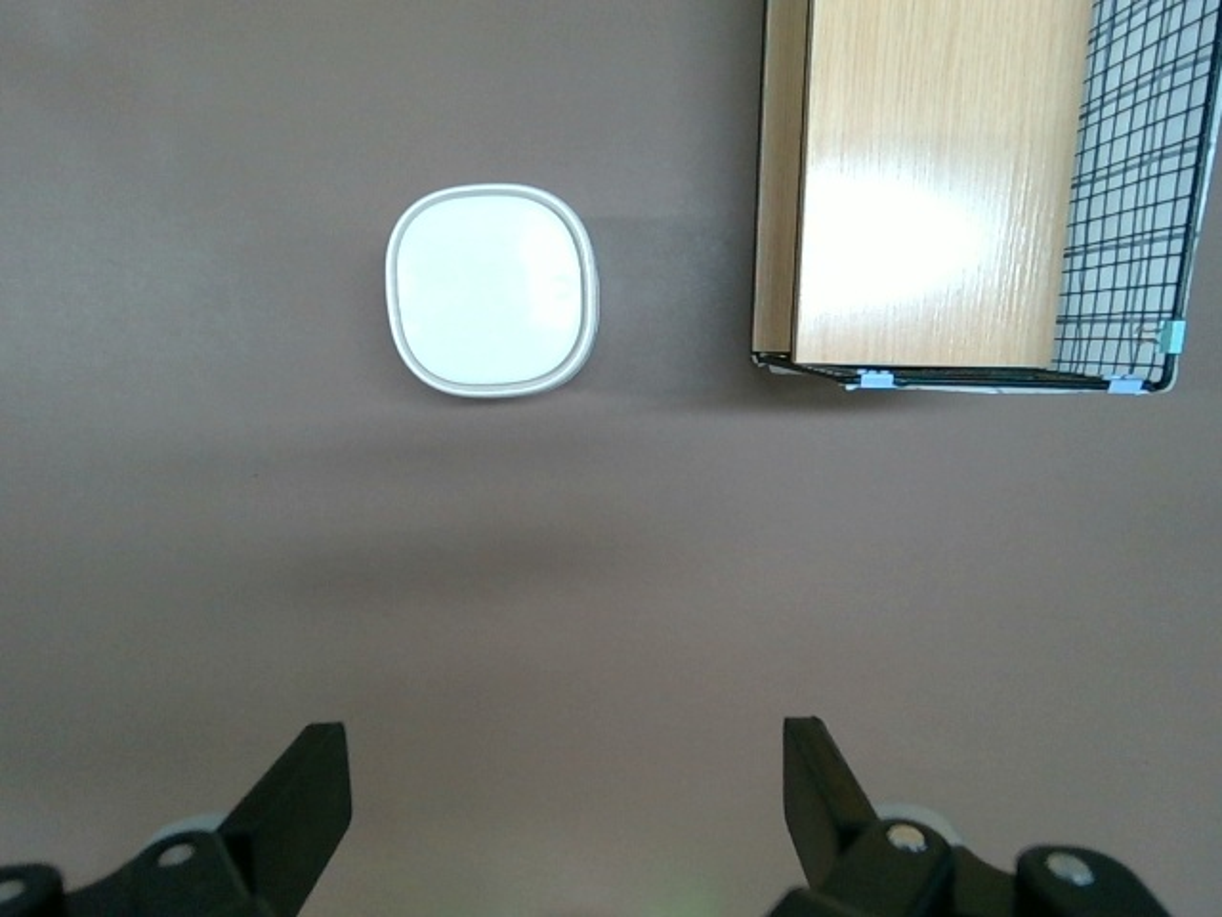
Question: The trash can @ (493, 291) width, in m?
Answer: Approximately 0.135 m.

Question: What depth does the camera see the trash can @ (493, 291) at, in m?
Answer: Approximately 0.461 m.

